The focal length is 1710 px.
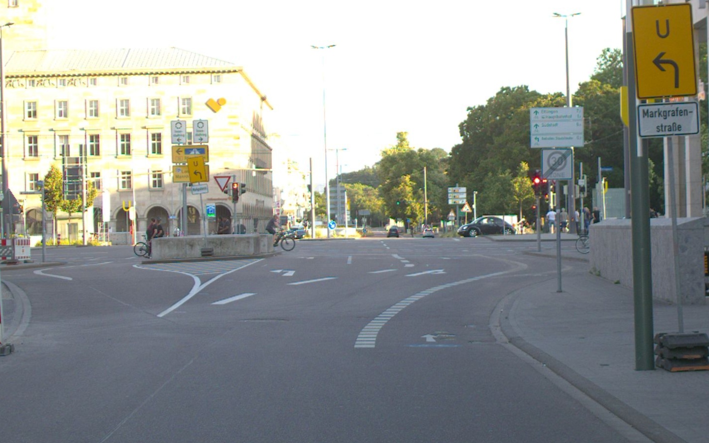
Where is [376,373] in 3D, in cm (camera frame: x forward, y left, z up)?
(1713, -22, -152)

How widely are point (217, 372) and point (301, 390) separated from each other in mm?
2180

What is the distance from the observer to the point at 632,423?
12.8m

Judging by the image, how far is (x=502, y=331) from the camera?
78.8 ft

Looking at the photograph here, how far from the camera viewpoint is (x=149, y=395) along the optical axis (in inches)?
590

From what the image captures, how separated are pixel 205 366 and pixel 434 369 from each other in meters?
2.45

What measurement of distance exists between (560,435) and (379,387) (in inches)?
150

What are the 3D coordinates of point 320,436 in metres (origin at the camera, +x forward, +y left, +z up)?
(12.00, 0.24, -1.50)

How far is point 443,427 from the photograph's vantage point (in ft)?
41.0

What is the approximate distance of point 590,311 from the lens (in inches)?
1071

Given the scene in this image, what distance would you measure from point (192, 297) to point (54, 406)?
18361mm

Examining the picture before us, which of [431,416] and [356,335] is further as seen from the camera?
[356,335]

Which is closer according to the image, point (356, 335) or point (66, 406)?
point (66, 406)

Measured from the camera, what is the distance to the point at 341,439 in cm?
1181

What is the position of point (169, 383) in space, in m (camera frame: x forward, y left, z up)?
(16.14, 1.75, -1.52)

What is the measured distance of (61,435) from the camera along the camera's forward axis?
40.3 feet

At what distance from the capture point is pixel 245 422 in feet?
42.1

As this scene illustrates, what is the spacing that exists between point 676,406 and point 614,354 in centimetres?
509

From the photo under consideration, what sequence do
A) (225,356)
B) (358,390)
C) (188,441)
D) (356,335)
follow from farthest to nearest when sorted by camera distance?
(356,335) → (225,356) → (358,390) → (188,441)

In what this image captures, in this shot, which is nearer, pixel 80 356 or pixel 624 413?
pixel 624 413

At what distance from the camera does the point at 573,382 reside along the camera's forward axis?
1613 centimetres

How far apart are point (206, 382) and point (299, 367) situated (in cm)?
203

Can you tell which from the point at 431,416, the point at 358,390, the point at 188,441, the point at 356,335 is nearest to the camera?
the point at 188,441
